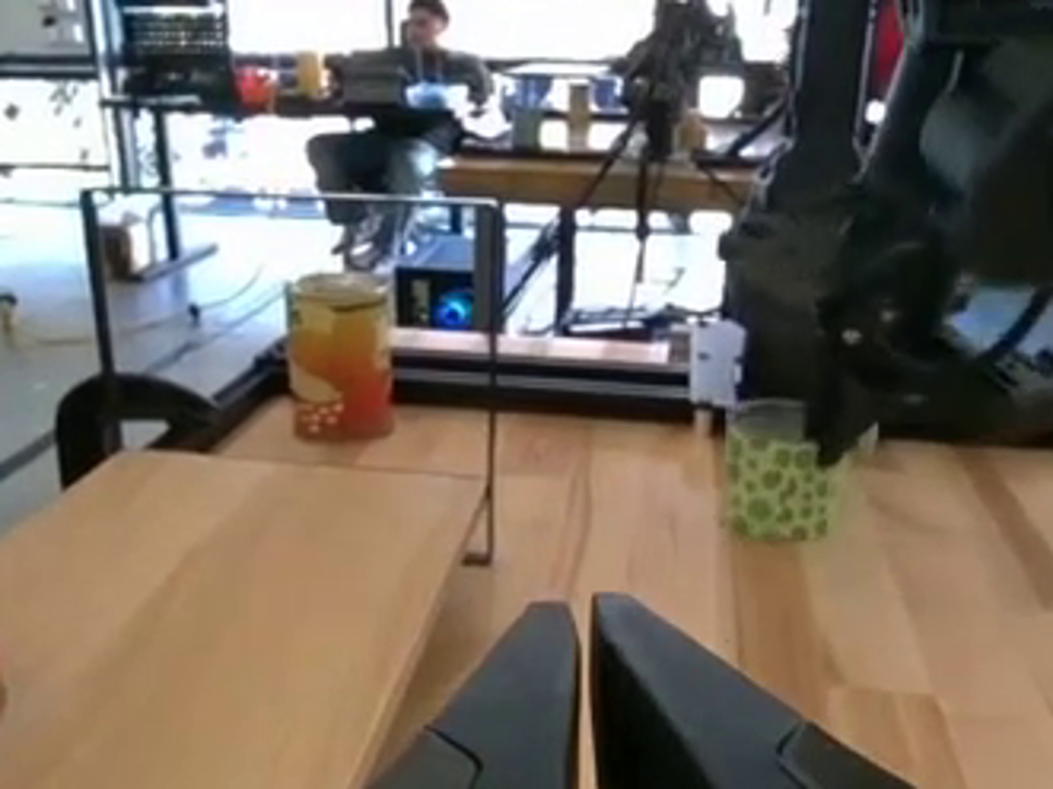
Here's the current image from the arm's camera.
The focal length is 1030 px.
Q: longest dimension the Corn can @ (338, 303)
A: 4.0 inches
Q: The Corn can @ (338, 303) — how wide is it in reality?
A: 2.4 inches
